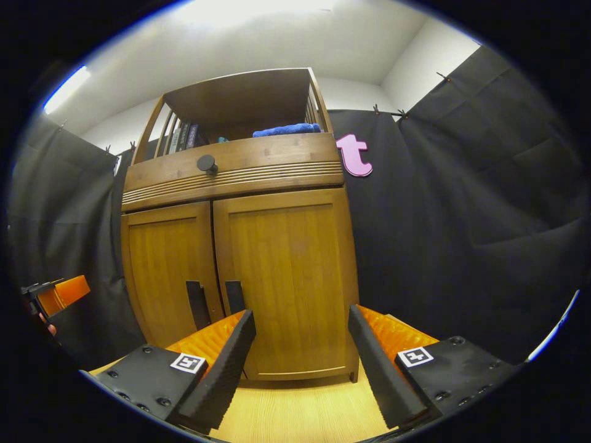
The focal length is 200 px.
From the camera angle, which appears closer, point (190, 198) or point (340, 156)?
point (190, 198)

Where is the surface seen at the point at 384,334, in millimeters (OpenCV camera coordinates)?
(53, 76, 90)

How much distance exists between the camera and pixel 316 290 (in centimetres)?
35.2

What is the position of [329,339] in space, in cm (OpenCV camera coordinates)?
(7.2, 28.2, 34.0)

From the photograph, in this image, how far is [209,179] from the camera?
372 millimetres

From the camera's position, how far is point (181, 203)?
1.196ft

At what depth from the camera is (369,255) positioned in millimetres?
1004

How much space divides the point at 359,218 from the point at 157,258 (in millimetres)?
959

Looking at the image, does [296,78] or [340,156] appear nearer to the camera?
[296,78]

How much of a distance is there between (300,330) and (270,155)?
16.36 inches

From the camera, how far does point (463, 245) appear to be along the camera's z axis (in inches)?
26.49

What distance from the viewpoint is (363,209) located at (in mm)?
1043

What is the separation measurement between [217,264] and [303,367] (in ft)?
1.092

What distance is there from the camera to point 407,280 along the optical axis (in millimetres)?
944

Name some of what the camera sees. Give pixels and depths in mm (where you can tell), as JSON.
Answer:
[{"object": "closed shoe cabinet", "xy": [245, 246], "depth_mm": 357}, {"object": "blue towel", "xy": [287, 130], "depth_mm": 459}, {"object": "bench", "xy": [300, 412]}]

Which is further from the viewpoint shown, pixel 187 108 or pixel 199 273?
pixel 187 108

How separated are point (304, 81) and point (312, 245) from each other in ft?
2.100

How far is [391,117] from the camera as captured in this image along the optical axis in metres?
1.116
